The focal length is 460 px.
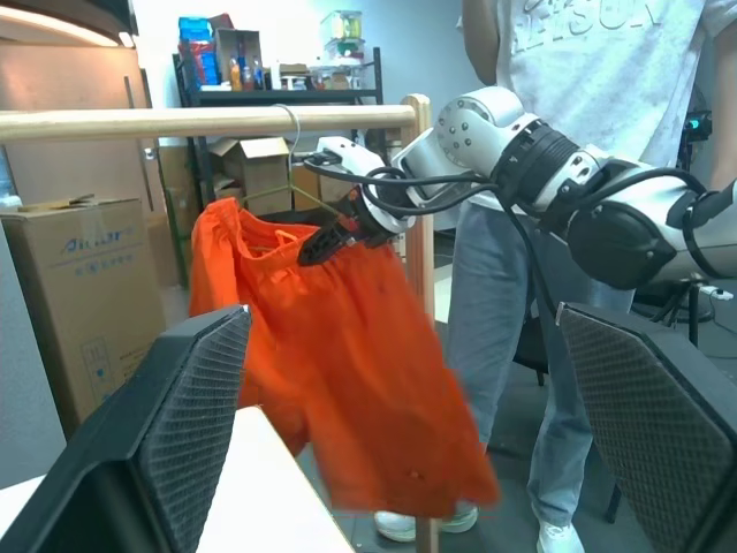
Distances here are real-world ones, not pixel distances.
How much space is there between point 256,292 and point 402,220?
22.8cm

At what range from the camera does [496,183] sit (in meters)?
0.360

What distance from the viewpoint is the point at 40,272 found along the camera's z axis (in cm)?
99.3

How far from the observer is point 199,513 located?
75mm

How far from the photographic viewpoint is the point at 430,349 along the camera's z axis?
54.7 cm

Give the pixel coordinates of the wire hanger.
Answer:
[295, 189]

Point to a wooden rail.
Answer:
(209, 121)

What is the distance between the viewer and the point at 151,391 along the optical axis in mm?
66

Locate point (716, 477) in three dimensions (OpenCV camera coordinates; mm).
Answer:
(46, 27, 60)

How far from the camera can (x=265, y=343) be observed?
0.562 m

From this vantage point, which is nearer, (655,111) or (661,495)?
(661,495)

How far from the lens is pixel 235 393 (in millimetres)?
98

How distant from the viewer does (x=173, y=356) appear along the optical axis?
0.240 feet

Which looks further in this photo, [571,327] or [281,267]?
[281,267]

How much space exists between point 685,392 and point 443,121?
34.5 centimetres

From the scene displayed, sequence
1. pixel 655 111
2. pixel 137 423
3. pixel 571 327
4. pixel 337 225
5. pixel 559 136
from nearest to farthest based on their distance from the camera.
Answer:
pixel 137 423
pixel 571 327
pixel 559 136
pixel 337 225
pixel 655 111

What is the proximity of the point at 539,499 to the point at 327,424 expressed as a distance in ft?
2.725

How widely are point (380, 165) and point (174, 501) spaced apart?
39.1cm

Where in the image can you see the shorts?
[335,369]

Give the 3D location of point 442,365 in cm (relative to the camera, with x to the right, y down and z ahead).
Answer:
(8.8, 10.6, 55.0)
